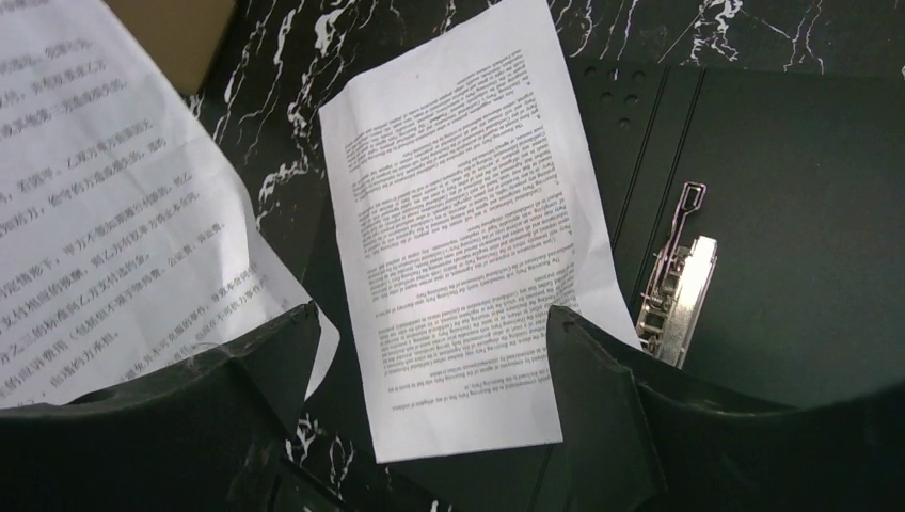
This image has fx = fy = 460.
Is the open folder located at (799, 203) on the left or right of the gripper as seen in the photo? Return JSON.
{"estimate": "right"}
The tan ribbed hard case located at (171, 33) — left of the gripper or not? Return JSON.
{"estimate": true}
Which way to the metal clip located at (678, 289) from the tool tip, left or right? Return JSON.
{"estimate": "right"}
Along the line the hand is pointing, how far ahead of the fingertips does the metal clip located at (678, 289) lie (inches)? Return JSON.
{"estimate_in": 2.4}
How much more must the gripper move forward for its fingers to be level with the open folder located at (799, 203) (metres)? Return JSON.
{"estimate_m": 0.089}
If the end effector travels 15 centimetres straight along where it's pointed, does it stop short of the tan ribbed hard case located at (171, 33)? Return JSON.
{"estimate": true}
